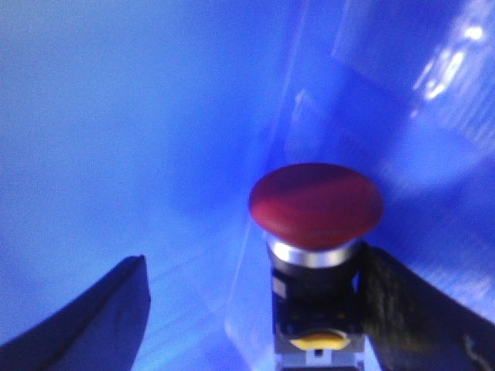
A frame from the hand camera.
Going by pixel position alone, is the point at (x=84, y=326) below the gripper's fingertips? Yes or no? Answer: yes
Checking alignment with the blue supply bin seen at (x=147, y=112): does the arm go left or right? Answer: left
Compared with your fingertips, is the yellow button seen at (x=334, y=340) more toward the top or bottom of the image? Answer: bottom
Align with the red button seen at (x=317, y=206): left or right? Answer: right
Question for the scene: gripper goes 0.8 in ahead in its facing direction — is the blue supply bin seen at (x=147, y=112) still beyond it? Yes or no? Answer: no
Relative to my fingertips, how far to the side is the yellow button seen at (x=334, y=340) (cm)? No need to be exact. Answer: right by 2 cm
